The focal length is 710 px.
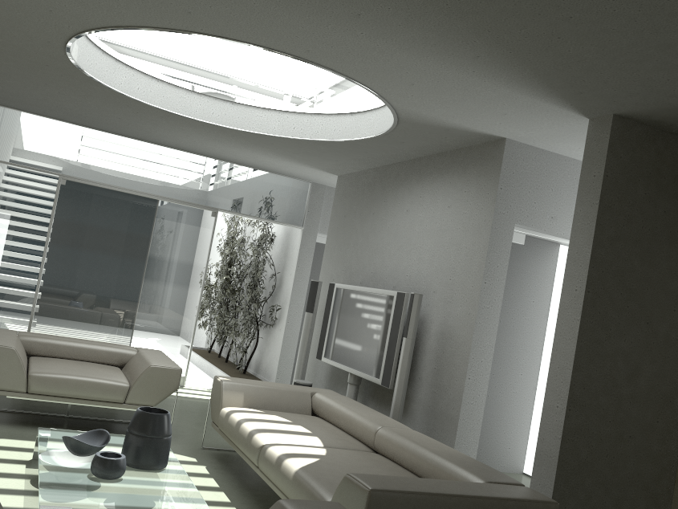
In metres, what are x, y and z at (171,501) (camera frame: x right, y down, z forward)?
(-0.82, 1.21, 3.48)

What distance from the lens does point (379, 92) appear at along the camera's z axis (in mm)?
4683

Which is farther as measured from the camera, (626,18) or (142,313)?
(142,313)

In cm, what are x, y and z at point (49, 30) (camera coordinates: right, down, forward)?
(-189, -146, 461)

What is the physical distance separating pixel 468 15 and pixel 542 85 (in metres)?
0.93

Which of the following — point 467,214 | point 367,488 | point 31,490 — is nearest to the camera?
point 367,488

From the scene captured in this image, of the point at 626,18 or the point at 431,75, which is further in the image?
the point at 431,75

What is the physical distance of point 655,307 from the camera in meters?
4.42

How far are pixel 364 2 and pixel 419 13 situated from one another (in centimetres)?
26

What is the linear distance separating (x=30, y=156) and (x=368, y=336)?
425 centimetres

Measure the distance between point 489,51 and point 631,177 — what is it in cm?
135

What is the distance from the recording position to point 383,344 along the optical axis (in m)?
5.88

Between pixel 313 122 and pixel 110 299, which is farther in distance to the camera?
pixel 110 299

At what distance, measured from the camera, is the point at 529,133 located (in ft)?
16.5

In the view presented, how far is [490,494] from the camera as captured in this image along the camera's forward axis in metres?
3.22

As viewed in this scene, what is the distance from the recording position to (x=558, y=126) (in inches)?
186

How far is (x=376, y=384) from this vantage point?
6331mm

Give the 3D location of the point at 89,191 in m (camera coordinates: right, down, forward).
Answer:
(-2.75, -0.69, 7.81)

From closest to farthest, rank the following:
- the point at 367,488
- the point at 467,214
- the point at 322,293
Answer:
the point at 367,488, the point at 467,214, the point at 322,293

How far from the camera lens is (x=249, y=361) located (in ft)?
30.8

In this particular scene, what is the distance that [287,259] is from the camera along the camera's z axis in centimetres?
917

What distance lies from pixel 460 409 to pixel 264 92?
10.3ft

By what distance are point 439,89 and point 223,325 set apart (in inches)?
248
